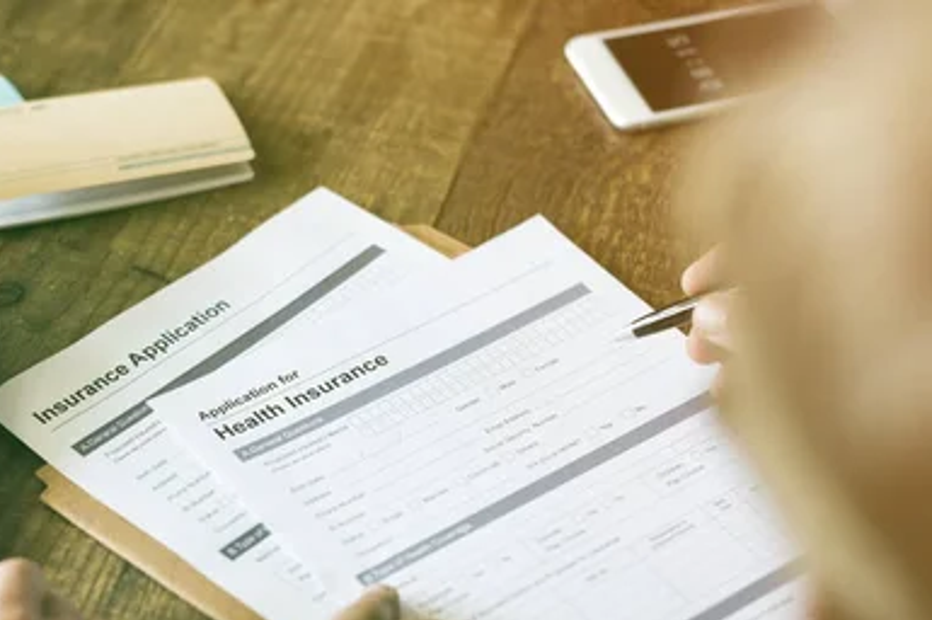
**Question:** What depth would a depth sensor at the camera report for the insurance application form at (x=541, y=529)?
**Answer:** 30.5 inches.

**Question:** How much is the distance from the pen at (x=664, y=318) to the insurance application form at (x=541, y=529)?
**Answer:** That's roughly 4.2 inches.

